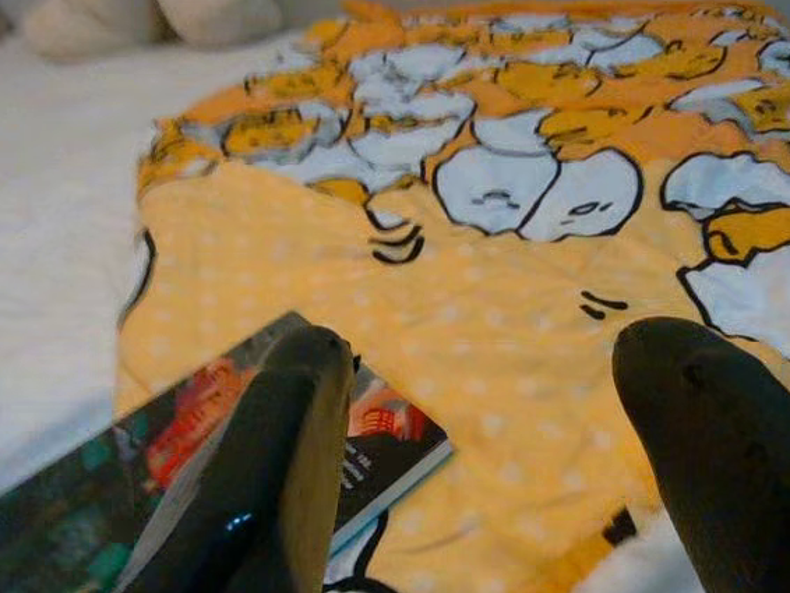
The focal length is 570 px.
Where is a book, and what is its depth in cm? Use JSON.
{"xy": [73, 521], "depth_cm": 25.4}
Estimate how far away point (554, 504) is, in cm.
23.6
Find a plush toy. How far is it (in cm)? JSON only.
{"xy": [70, 23], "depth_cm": 101.9}
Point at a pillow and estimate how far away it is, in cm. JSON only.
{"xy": [210, 16], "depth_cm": 97.3}
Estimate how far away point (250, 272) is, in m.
0.379
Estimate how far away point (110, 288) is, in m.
0.437
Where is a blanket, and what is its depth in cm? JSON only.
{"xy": [476, 187], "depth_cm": 49.3}
